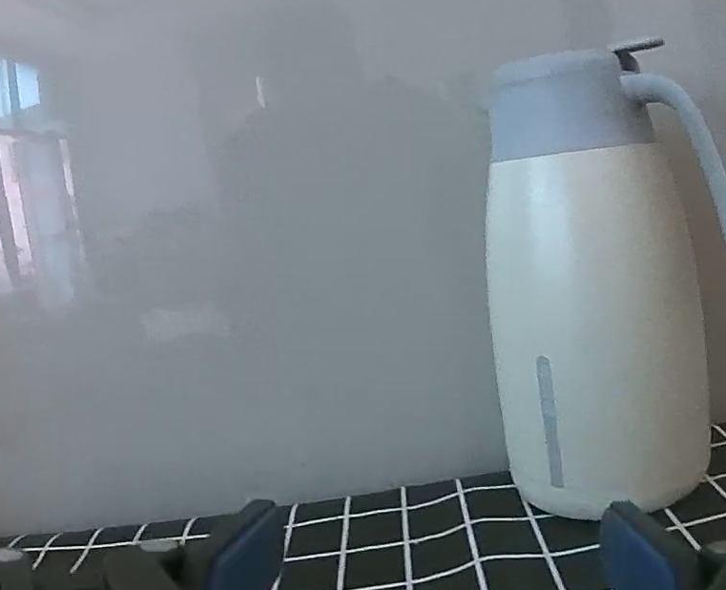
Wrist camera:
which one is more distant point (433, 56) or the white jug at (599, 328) point (433, 56)
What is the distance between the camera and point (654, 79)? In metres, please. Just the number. 0.339
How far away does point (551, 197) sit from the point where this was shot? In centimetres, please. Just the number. 36.6
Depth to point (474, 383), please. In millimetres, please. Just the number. 498
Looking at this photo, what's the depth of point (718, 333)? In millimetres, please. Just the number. 481
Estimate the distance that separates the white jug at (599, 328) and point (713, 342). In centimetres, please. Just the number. 18.2
